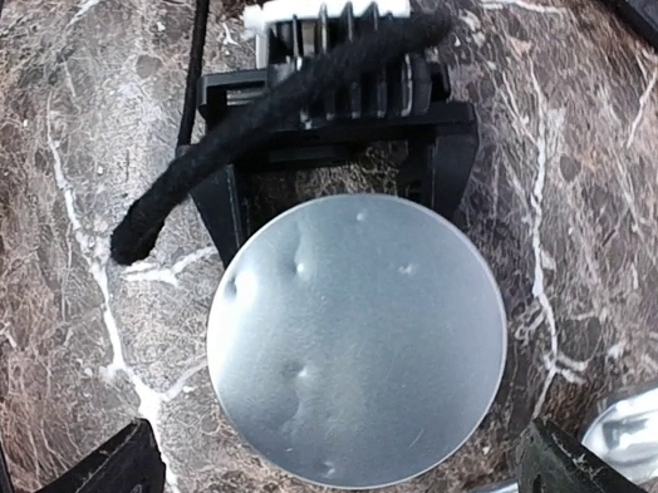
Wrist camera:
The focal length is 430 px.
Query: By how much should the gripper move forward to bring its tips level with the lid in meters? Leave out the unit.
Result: 0.029
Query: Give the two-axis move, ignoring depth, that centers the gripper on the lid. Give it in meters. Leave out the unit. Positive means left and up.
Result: -0.005, 0.012
